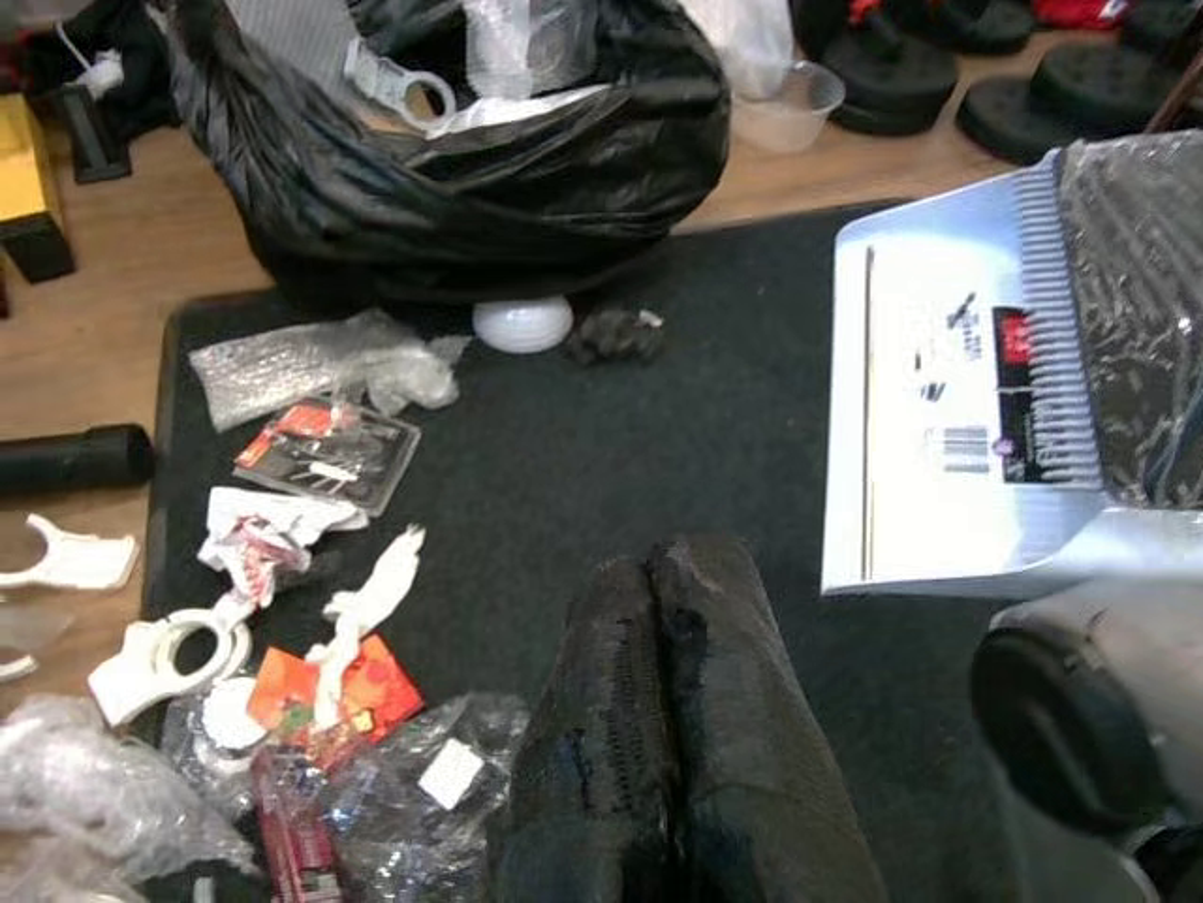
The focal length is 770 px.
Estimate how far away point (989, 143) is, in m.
1.04
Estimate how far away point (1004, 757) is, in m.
0.35
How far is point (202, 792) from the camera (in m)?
0.48
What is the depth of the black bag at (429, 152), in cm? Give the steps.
Physical size ≈ 46.5 cm
Edge pixels: (205, 152), (726, 152)
Size in the image = 726 - 205 = 521 px
Distance = focal length * physical size / size in the image = 770 * 46.5 / 521 = 68.7 cm
